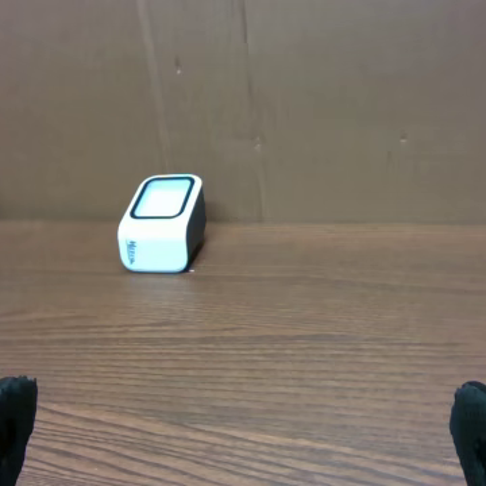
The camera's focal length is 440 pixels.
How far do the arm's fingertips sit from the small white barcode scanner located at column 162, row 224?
442 mm.
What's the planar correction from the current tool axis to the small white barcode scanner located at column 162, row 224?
Left 100 mm, down 128 mm.
